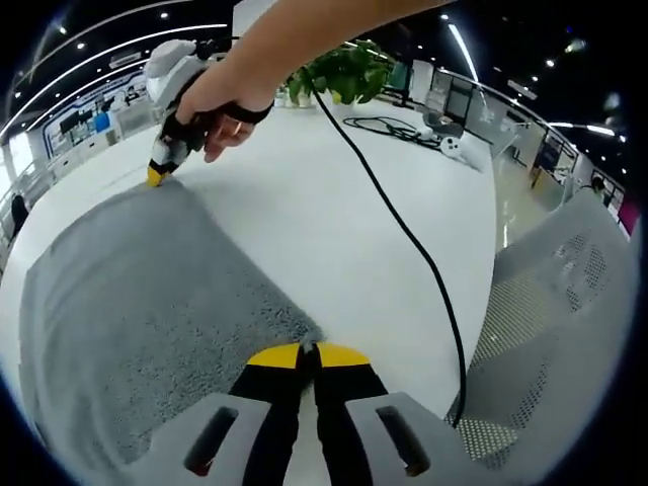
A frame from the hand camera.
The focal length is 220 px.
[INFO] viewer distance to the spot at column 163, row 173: 220mm
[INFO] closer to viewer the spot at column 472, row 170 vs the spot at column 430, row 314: the spot at column 430, row 314
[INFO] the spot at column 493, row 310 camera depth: 146mm
